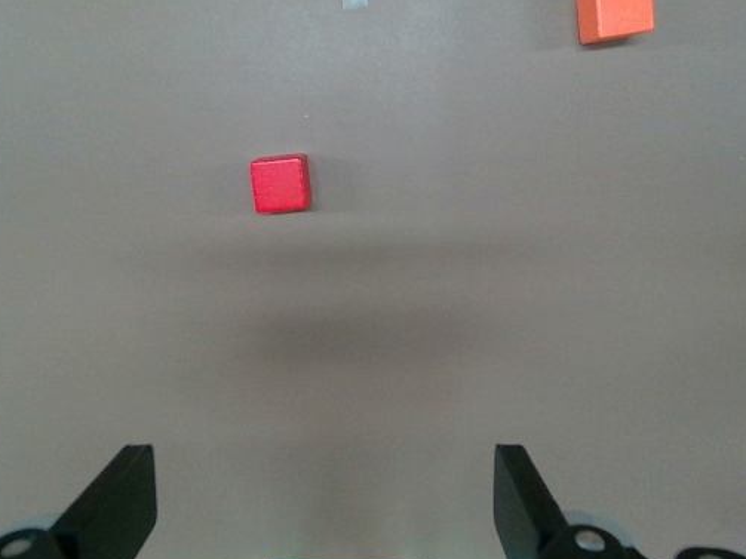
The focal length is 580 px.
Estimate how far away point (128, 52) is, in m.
0.556
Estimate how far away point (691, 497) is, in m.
0.655
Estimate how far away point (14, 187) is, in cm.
58.5
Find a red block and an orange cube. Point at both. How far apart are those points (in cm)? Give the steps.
Red block: at (279, 175), depth ≈ 53.4 cm
Orange cube: at (616, 5), depth ≈ 50.7 cm
Offset across the image ≈ 33.7 cm
Depth offset = 53.4 - 50.7 = 2.7 cm
Straight-line distance = √(offset across the image² + depth offset²) = √(33.7² + 2.7²) = 33.8 cm
